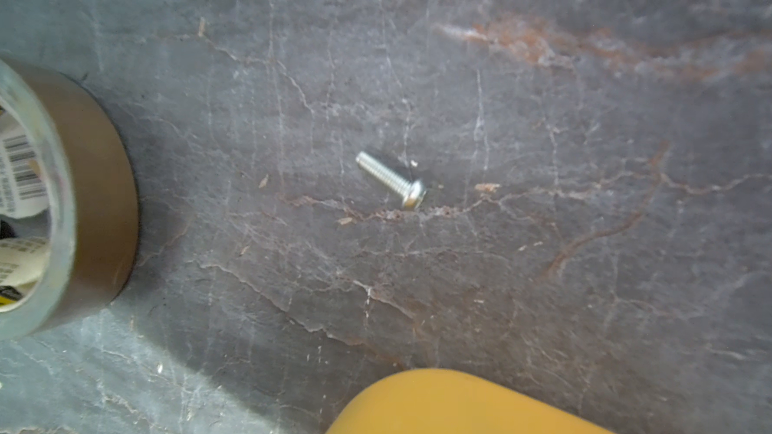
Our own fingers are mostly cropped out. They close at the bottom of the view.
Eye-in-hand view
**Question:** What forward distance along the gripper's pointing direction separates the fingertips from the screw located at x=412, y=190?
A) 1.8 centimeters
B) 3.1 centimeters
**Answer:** B

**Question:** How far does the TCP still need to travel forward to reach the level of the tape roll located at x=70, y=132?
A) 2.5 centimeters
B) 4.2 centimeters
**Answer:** B

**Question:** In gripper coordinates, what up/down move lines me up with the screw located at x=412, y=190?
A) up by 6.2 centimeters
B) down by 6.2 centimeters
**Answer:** A

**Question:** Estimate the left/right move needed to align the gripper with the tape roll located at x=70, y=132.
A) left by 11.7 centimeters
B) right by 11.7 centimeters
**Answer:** A

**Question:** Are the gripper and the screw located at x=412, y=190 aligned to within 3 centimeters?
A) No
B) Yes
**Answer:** A

